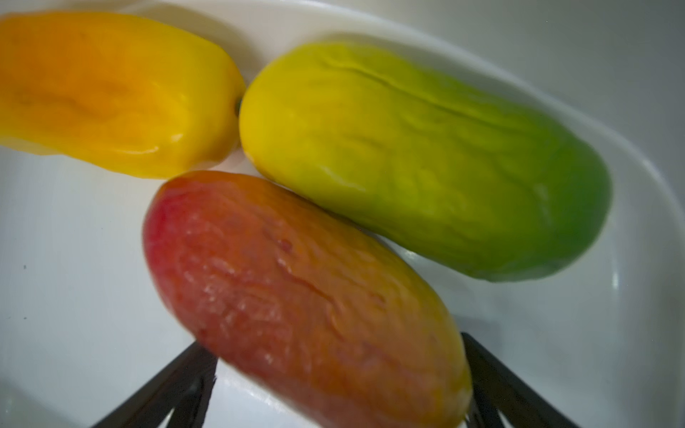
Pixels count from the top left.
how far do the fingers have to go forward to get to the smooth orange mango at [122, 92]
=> 1.1 inches
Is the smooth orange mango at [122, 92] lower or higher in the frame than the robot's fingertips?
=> higher
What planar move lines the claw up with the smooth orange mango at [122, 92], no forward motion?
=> left 2.9 inches, then up 3.3 inches
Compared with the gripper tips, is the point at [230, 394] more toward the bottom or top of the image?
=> bottom
